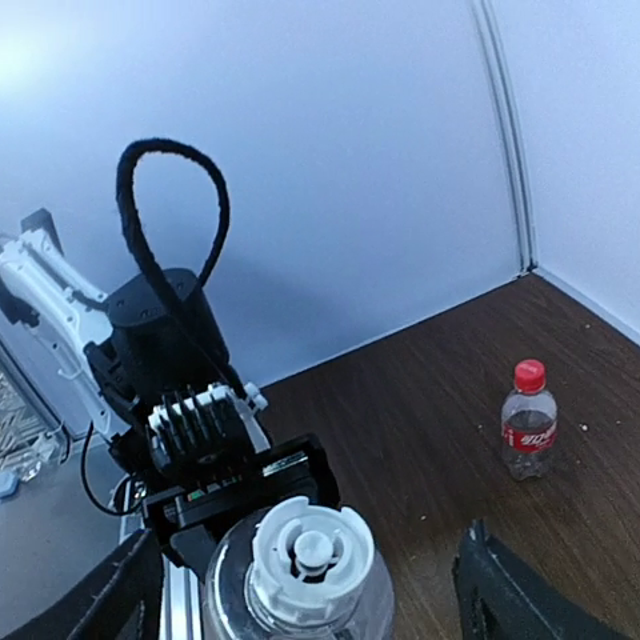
the red cap located at [528, 370] sideways correction (m; count right as positive) = +0.22
range to the bottle located at [528, 414] (m) = 0.41
sideways offset of the bottle located at [528, 414] from fingertips (m; positive means right) = +0.23
the red cap located at [528, 370] forward separation from fingertips along the approach axis (m) = 0.28
